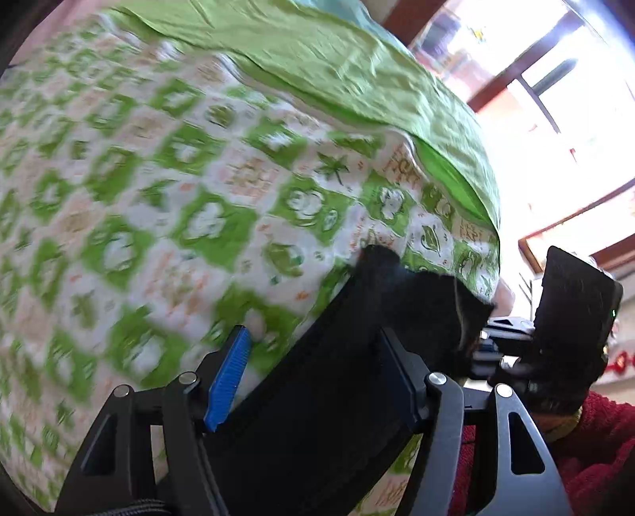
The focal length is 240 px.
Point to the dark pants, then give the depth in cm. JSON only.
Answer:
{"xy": [357, 365], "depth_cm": 12.4}

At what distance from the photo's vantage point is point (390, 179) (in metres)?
0.175

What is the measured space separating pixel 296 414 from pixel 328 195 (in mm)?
132

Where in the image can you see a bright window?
(556, 79)

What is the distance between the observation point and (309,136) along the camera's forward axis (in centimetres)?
16.8

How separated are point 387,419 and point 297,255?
0.365 feet

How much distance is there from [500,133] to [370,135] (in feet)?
6.651

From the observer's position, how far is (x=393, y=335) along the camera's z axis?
0.105 metres

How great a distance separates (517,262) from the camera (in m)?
1.325

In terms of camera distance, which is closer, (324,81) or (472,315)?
(472,315)

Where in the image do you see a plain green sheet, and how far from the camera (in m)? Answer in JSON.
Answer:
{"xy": [337, 64], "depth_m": 0.219}

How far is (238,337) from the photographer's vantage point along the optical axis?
0.346 ft

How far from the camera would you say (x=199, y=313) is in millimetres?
115

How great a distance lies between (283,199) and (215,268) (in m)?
0.060

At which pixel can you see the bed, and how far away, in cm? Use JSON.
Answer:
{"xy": [167, 191], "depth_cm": 12.6}

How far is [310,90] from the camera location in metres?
0.188

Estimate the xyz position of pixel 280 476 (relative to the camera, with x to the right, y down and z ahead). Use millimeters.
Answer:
(-17, 113, 95)

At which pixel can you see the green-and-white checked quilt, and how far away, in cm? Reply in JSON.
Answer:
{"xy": [119, 167], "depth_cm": 11.8}

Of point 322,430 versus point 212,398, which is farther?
point 322,430

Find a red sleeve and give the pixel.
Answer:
[587,441]

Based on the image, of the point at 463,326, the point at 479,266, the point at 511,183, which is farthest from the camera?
the point at 511,183

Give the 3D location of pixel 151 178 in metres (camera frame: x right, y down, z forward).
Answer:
(-0.102, -0.056, 0.124)

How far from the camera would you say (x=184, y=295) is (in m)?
0.115
